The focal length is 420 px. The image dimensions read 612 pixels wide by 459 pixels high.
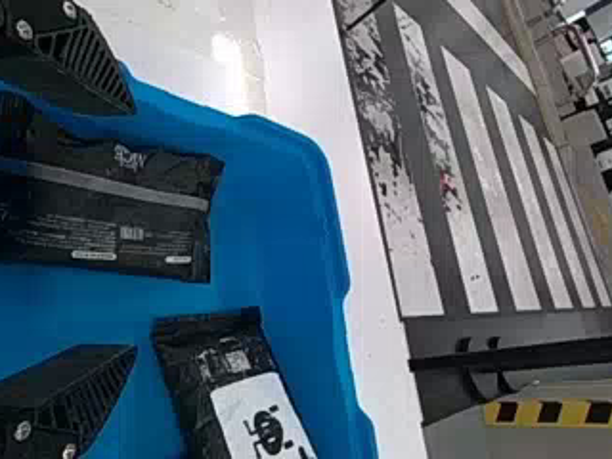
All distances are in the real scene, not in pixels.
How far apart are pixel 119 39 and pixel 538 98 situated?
6.71 metres

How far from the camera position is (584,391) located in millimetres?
2053

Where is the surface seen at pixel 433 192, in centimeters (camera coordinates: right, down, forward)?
(75.7, -22.4, 252.7)

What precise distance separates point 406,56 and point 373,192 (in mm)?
1389

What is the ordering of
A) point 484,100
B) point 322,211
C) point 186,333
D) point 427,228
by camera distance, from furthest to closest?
1. point 484,100
2. point 427,228
3. point 322,211
4. point 186,333

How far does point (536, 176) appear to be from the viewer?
440.1 cm

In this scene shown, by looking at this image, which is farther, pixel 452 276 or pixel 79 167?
pixel 452 276

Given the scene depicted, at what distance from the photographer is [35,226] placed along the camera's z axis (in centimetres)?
20.2

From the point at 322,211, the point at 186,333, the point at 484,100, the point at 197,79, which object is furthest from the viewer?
the point at 484,100

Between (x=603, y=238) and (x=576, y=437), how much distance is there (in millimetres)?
4694

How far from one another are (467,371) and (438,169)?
1247 millimetres

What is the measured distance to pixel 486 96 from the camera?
402.3cm

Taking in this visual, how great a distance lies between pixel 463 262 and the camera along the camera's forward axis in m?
2.52

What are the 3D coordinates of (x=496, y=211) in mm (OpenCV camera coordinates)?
(1447, -139, 3237)

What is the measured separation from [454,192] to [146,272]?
274.7 cm

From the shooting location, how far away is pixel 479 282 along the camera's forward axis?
259.0cm

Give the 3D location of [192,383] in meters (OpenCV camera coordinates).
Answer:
(-0.067, 0.090, 0.239)

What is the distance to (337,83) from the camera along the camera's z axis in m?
0.53

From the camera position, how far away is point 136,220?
24.3 cm

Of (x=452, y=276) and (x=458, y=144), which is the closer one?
(x=452, y=276)

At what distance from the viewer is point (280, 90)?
1.447 ft

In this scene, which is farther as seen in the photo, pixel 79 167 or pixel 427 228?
pixel 427 228

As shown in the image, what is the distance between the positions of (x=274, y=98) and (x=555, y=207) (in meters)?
5.00
